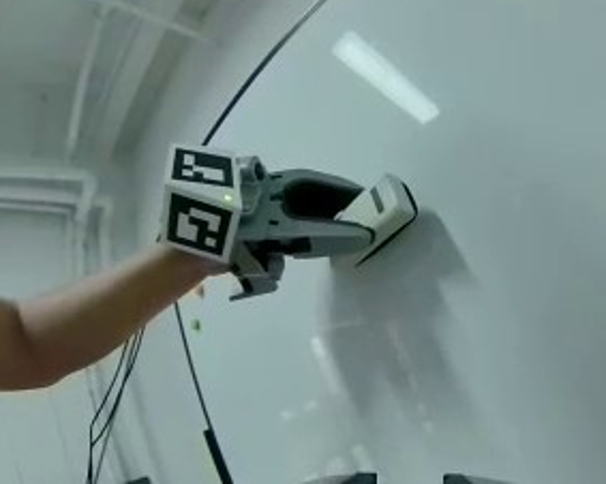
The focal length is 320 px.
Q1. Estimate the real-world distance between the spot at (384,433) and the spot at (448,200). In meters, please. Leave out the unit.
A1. 0.287

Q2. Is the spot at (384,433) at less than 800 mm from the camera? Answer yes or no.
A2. Yes

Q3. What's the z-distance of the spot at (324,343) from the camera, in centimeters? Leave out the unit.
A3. 42.7

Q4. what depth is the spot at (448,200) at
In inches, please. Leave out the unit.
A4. 12.2

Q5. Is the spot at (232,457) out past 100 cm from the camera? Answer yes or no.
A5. No

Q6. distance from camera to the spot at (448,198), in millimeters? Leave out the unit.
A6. 311

